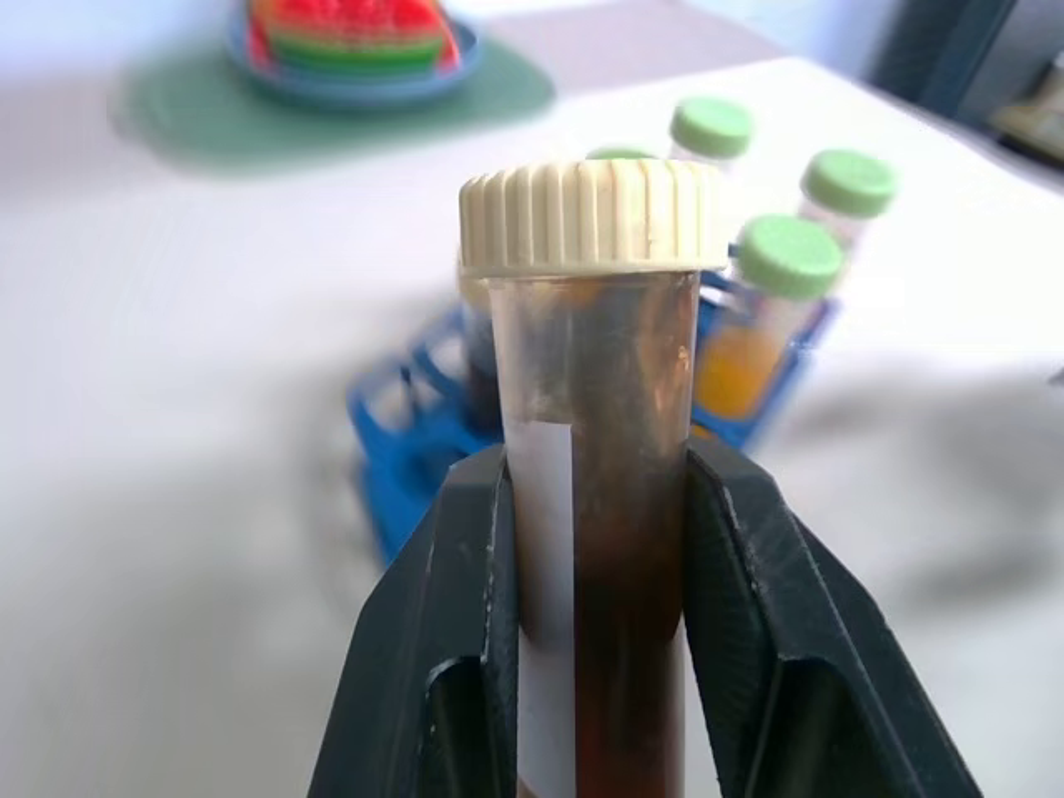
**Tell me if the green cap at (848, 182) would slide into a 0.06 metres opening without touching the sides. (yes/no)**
Yes.

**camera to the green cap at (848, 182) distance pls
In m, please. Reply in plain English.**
The image puts the green cap at (848, 182) at a depth of 0.253 metres.

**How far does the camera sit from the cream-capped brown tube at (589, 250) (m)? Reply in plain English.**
The cream-capped brown tube at (589, 250) is at a depth of 0.072 metres.

